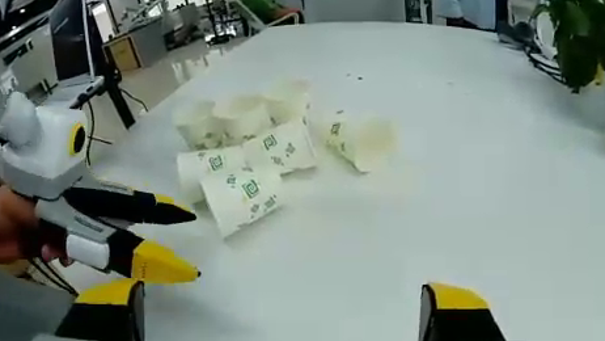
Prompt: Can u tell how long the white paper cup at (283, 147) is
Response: Approximately 8.0 cm

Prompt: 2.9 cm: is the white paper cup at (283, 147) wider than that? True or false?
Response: True

